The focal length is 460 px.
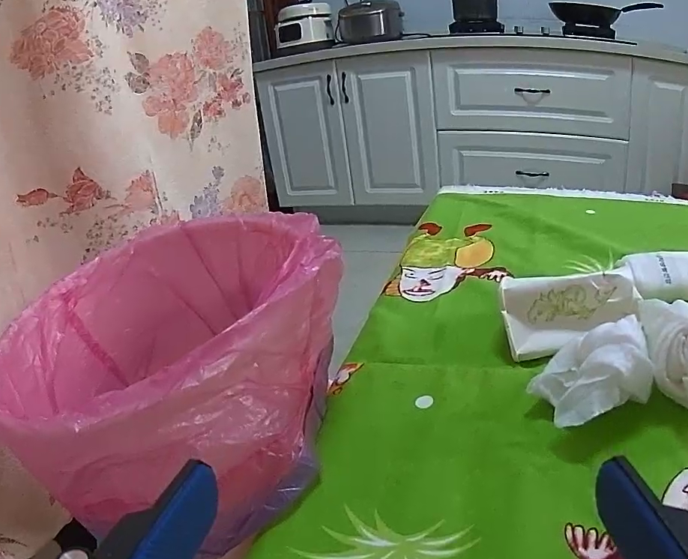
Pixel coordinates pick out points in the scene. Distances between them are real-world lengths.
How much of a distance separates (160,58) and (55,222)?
0.235 meters

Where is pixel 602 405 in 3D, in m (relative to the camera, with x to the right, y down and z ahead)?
(0.127, 0.060, 0.196)

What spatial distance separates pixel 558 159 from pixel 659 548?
1.744 metres

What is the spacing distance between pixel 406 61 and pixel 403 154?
38.5 centimetres

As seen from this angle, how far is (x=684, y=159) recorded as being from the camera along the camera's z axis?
1.336 m

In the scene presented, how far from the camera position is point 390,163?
1845 millimetres

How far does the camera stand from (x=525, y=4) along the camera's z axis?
1734 millimetres

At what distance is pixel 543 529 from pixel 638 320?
0.418 feet

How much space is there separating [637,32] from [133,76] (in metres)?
2.099

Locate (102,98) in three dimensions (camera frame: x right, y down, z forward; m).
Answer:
(-0.242, -0.183, 0.388)

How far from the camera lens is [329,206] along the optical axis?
6.785ft

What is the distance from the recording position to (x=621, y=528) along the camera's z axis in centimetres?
8.0

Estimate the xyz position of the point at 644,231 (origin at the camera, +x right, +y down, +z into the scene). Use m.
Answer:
(0.295, -0.056, 0.390)

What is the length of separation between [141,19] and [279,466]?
511mm

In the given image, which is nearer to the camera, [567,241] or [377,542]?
[377,542]

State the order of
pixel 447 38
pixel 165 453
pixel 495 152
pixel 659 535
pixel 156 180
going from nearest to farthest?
pixel 659 535
pixel 165 453
pixel 156 180
pixel 447 38
pixel 495 152

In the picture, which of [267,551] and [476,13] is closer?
[267,551]

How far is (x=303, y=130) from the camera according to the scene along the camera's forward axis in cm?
191.3

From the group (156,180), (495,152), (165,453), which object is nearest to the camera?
(165,453)

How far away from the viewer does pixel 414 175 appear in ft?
6.014

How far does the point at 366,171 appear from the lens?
190.8 centimetres

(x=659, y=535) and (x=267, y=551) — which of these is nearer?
(x=659, y=535)

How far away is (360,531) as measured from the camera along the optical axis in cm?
19.1
